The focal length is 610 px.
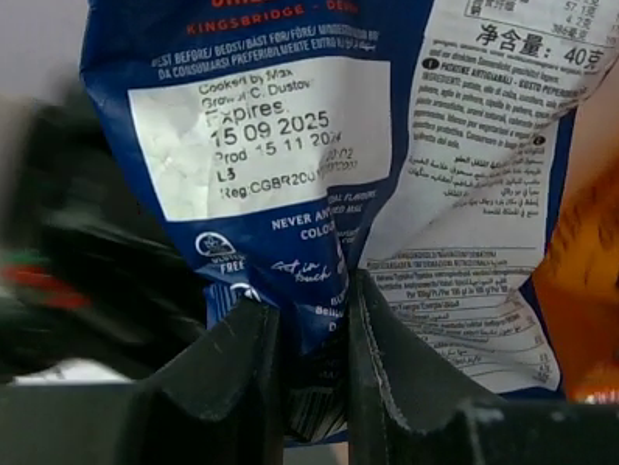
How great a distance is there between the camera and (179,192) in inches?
4.47

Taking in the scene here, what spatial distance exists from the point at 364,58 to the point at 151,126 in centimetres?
4.1

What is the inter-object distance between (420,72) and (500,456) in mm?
102

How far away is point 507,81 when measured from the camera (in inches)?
4.88

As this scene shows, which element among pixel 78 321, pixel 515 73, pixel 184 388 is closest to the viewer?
pixel 184 388

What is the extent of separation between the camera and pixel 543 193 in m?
0.142

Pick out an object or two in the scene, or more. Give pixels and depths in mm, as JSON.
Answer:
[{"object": "blue-white packet", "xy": [280, 53], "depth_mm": 107}]

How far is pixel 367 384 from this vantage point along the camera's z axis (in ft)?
0.255

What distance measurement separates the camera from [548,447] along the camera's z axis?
32 millimetres

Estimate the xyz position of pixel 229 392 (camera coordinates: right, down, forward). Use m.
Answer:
(-0.009, 0.019, 0.073)

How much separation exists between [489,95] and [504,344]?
0.067 metres

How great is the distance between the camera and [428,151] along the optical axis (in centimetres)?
13.0

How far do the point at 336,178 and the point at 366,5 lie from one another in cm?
3.3

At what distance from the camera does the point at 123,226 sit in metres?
0.169

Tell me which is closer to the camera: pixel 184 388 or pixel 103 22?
pixel 184 388

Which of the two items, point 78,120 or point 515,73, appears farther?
point 78,120

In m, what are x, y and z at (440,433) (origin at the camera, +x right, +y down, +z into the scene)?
(0.009, 0.014, 0.043)

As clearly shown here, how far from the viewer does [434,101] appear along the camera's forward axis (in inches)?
4.95
